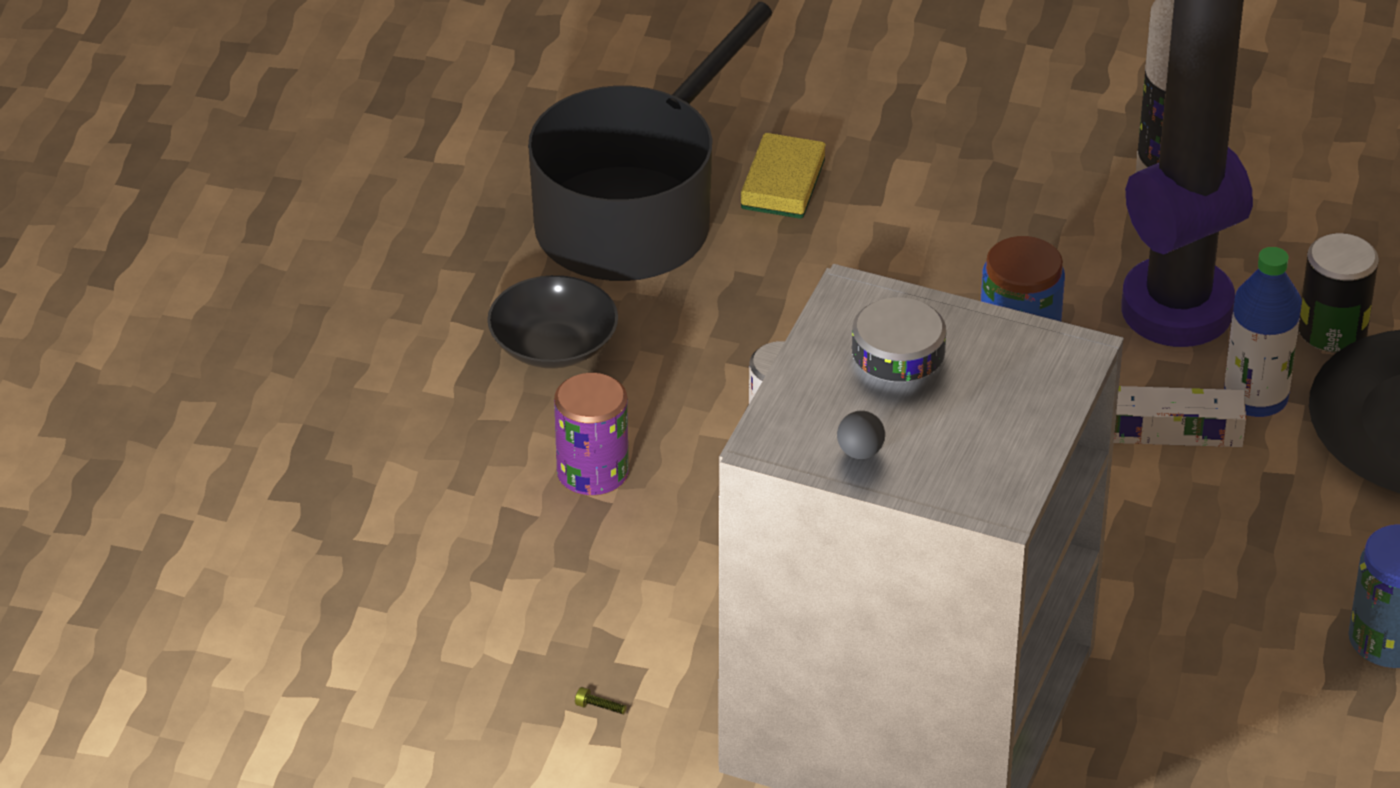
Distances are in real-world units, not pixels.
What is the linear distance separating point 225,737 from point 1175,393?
1049 mm

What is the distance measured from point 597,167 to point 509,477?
50.0 cm

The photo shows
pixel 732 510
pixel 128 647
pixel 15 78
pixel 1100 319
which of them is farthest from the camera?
pixel 15 78

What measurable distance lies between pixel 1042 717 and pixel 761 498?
0.460 m

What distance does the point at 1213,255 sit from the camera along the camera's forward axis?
418.6 centimetres

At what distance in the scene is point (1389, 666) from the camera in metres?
3.870

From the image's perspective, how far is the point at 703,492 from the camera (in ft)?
13.325

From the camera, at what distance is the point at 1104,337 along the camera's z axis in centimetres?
362.4

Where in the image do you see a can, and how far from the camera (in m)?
[1337,291], 4.155 m

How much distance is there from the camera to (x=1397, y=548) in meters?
3.823

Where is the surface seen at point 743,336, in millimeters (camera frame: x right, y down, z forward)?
(47, -61, 4238)

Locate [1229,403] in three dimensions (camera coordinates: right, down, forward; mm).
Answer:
(547, 10, 4099)

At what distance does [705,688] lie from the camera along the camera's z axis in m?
3.859

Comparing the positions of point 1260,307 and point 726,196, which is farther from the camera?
point 726,196

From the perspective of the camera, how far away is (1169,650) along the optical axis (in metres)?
3.896

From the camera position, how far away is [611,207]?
13.881 ft

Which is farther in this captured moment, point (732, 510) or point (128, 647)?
point (128, 647)

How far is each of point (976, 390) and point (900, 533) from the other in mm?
175
